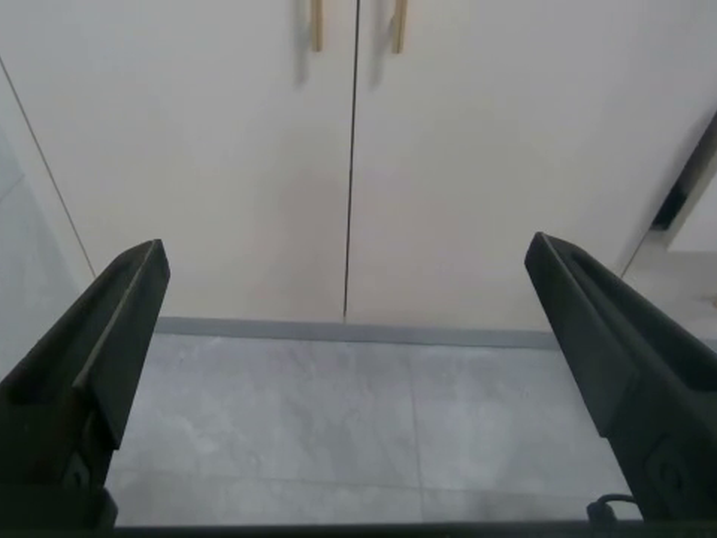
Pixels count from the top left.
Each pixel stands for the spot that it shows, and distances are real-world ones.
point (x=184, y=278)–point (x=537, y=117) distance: 55.9 cm.
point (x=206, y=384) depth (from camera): 89.4 cm.
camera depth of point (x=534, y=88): 57.1 cm.
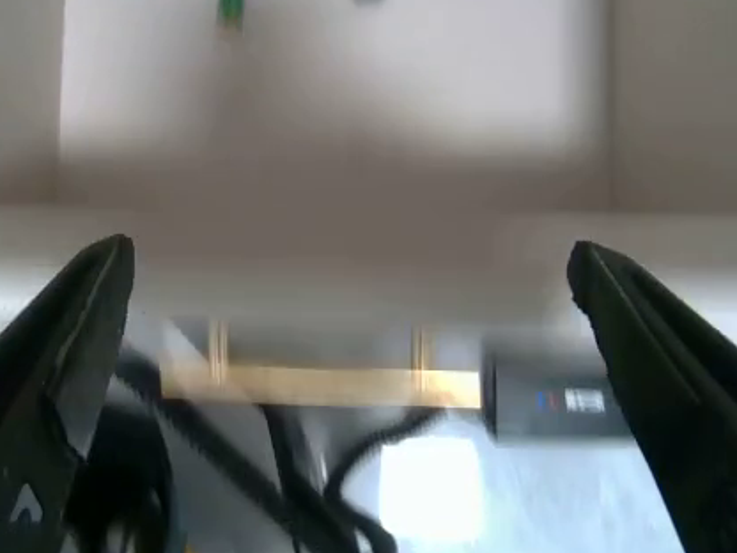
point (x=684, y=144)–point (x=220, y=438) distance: 39.9 cm.
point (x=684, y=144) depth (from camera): 29.4 cm.
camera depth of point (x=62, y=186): 34.5 cm.
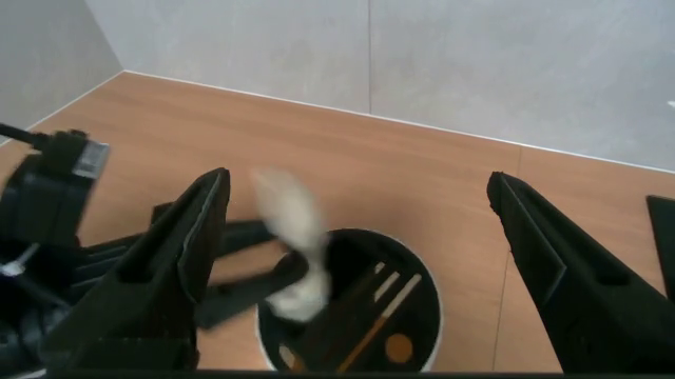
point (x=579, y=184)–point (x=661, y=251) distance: 15.8 cm.
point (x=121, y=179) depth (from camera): 75.0 cm.
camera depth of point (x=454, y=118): 71.4 cm.
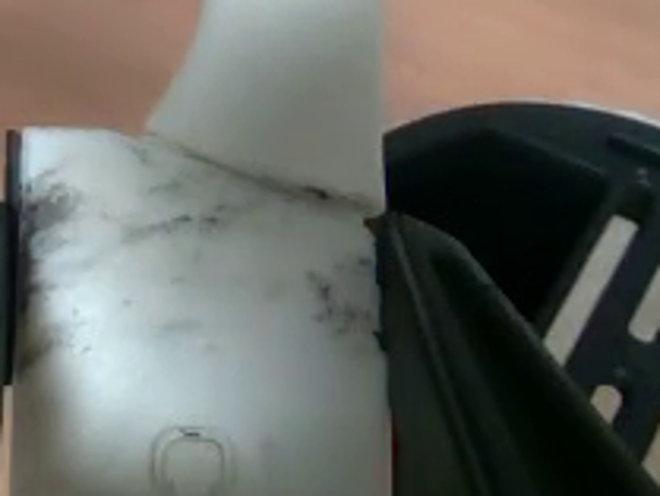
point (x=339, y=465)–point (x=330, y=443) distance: 0.3 cm.
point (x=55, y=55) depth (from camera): 60.5 cm.
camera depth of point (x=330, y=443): 12.0 cm.
